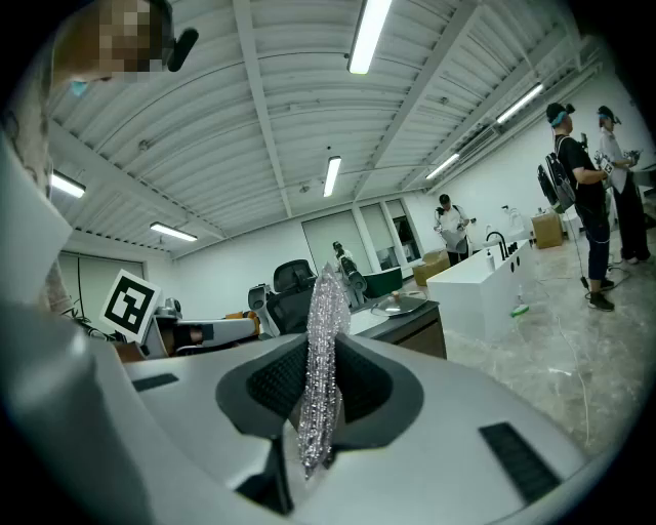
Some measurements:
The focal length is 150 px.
Estimate how far from the lens point (203, 232) is.
10 ft
Is the camera closer to the lid @ (401, 304) than to point (214, 237)?
yes
In the actual world, point (428, 231) is how far from the lid @ (401, 304)?
16 ft
What's the camera depth reading for point (428, 231)?
15 ft
How far back from the lens is point (329, 149)?
7 ft
Determine the distance from point (236, 340) to point (331, 231).
14 ft
How far away does point (415, 125) sit from the point where this was shot?
6 ft
Find which of point (236, 340) and point (331, 231) lies farther from the camera.
point (331, 231)
